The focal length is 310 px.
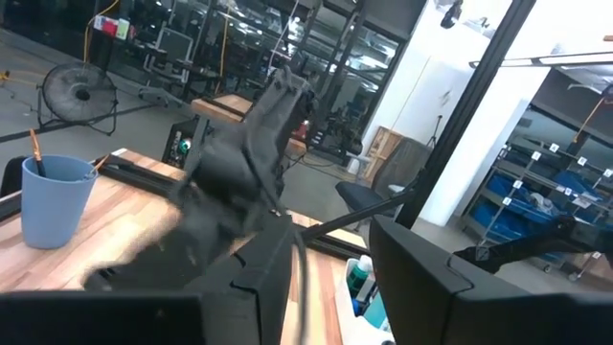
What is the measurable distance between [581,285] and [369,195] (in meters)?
3.81

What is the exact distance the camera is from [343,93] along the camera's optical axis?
188.13 inches

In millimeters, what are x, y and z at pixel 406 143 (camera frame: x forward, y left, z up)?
(2692, -851, 279)

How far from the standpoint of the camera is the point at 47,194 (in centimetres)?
41.2

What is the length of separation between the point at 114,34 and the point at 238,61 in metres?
1.50

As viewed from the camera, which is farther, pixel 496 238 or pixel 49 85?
pixel 496 238

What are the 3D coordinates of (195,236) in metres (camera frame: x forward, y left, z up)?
(0.229, 0.083, -0.045)

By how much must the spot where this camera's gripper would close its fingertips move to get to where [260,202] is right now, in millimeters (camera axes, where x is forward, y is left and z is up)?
(175, 54, -6)

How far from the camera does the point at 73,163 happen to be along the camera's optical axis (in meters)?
0.47

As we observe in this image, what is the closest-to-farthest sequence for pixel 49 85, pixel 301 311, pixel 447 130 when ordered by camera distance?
pixel 301 311, pixel 447 130, pixel 49 85

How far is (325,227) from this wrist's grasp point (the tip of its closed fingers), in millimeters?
671

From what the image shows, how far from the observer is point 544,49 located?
3215 millimetres

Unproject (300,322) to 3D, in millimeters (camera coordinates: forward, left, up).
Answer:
(530, 14, -252)

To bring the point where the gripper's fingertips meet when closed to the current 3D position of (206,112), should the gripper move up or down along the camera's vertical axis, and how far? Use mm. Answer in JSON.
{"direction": "up", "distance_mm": 392}

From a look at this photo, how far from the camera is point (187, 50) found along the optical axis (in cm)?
396.4

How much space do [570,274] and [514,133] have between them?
2.10 metres

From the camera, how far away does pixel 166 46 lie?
12.812 ft

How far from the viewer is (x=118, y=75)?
4.34 meters

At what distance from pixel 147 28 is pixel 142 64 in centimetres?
53.4

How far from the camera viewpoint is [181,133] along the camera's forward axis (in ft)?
7.91

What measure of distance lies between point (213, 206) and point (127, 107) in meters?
4.25

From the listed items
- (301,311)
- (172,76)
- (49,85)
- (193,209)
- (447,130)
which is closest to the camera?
(193,209)

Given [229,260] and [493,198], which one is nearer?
[229,260]

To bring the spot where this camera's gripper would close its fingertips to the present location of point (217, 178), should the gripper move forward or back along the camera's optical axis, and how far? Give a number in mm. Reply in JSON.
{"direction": "forward", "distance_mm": 170}

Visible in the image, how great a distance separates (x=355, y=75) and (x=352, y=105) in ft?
1.50

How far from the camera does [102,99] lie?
2.89m

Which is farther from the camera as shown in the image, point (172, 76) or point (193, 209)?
point (172, 76)
